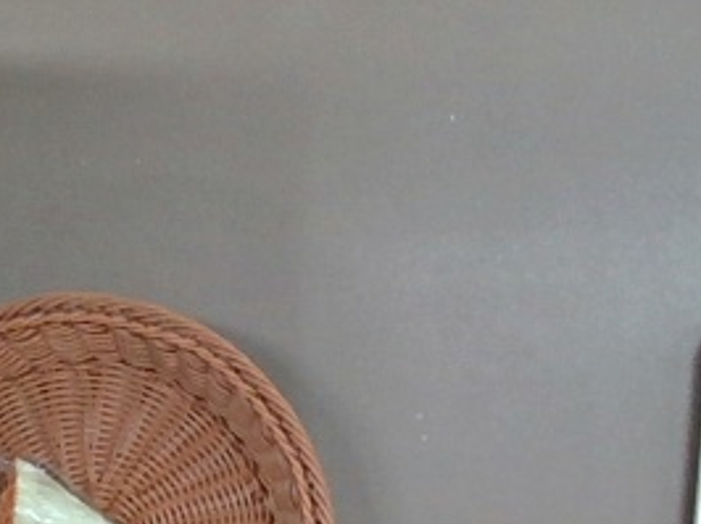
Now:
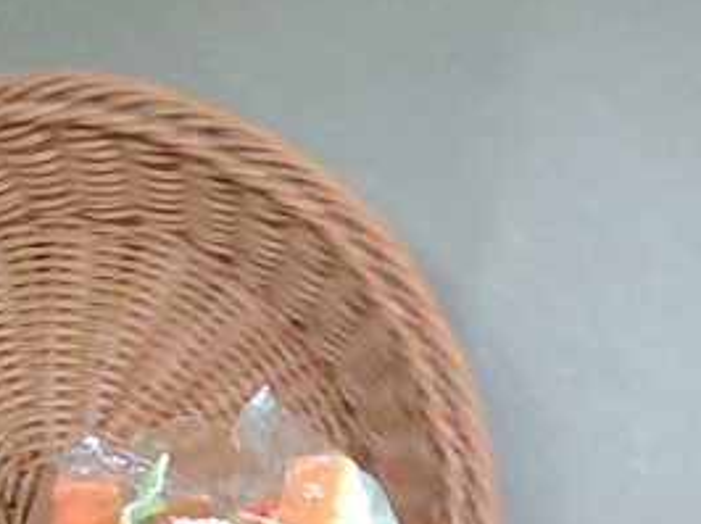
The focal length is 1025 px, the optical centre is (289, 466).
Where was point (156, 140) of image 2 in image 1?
[95, 322]
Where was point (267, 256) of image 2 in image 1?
[172, 366]
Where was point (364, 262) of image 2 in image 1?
[224, 364]
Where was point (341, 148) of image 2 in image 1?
[205, 288]
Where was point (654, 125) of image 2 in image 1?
[388, 234]
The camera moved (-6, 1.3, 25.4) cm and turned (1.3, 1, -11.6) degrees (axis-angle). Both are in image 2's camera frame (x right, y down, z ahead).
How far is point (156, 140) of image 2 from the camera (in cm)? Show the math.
In image 1: (95, 322)
Lens distortion: small
Without the rotation = (95, 322) rotated by (-1.3, -1, 11.6) degrees = (108, 307)
Parallax in y = 307 - 140 = 167 px
Pixels from centre = 307 - 466 = -159 px
Depth = (focal length * move down - pixels from centre * move ahead) / parallax = (1025 * 1.3 - (-159) * 25.4) / 167 = (1332.5 - (-4038.6)) / 167 = 5371.1 / 167 = 32.2 cm
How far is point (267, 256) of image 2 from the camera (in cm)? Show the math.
In image 1: (172, 366)
Lens distortion: small
Without the rotation = (172, 366) rotated by (-1.3, -1, 11.6) degrees = (174, 366)
Parallax in y = 366 - 256 = 110 px
Pixels from centre = 366 - 466 = -100 px
Depth = (focal length * move down - pixels from centre * move ahead) / parallax = (1025 * 1.3 - (-100) * 25.4) / 110 = (1332.5 - (-2540)) / 110 = 3872.5 / 110 = 35.2 cm
